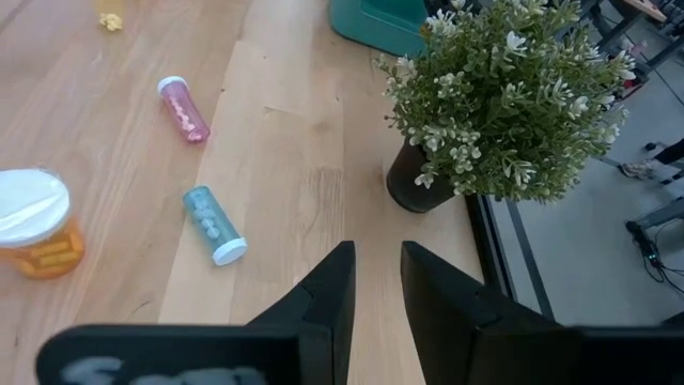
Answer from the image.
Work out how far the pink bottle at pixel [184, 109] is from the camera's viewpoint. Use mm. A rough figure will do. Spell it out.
three hundred twenty-one millimetres
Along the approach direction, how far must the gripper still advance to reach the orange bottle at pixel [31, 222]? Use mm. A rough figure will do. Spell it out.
sixty-seven millimetres
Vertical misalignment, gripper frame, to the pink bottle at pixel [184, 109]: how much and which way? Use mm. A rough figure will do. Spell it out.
seventeen millimetres up
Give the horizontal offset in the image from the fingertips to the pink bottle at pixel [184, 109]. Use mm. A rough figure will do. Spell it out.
one hundred sixty millimetres to the left
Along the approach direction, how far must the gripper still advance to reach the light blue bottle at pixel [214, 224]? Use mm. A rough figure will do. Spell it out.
one hundred forty-six millimetres
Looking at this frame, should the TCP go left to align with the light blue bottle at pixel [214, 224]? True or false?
true
